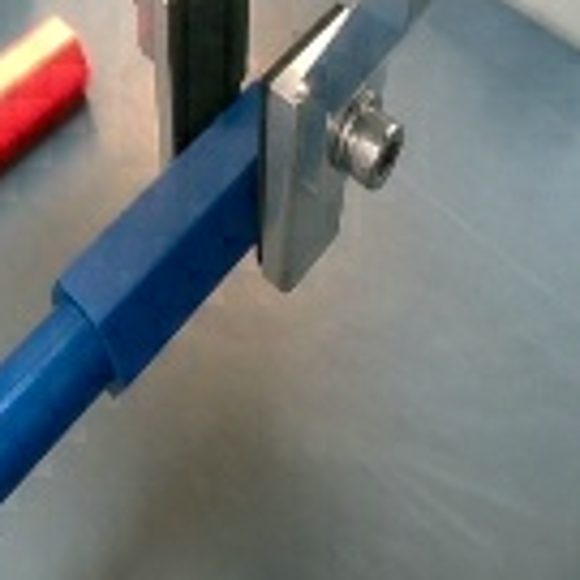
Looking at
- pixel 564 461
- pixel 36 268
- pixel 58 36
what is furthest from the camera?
pixel 58 36

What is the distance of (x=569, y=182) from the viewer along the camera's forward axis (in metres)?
0.234

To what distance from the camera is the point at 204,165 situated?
14.5cm

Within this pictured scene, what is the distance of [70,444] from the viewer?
176 millimetres

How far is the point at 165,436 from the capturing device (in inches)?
7.06

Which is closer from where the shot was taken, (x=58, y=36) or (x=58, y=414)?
(x=58, y=414)

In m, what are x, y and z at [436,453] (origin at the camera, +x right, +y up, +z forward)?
(0.038, -0.033, 0.183)

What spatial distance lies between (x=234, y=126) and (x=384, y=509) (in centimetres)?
8.2

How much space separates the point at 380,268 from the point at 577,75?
0.105m

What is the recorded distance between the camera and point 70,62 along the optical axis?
8.96 inches

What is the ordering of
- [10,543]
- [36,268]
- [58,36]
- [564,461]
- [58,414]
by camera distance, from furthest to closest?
[58,36], [36,268], [564,461], [10,543], [58,414]

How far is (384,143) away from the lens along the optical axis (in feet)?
0.419

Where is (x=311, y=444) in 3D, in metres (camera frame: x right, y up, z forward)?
(0.005, -0.031, 0.181)

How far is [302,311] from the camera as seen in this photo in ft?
0.664

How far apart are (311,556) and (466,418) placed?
53 millimetres

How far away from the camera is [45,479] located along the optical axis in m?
0.171

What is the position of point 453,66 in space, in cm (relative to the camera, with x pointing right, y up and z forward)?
(5.9, 6.2, 26.0)

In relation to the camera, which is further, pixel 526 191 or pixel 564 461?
pixel 526 191

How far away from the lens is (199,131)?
15.8 centimetres

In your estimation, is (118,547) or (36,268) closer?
(118,547)

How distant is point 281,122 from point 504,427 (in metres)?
0.100

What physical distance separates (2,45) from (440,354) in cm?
18.7

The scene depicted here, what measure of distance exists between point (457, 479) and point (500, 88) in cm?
12.3
